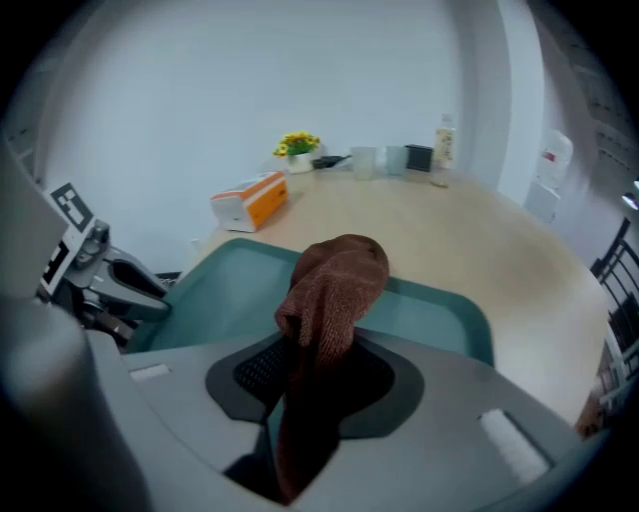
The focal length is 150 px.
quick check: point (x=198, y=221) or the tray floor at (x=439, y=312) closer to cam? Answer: tray floor at (x=439, y=312)
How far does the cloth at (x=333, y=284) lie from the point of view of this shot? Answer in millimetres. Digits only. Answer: 92
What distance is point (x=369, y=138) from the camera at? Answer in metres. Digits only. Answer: 0.635
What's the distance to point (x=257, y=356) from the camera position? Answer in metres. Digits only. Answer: 0.066
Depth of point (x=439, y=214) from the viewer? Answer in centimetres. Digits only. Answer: 25.3
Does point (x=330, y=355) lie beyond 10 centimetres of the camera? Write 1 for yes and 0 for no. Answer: 0
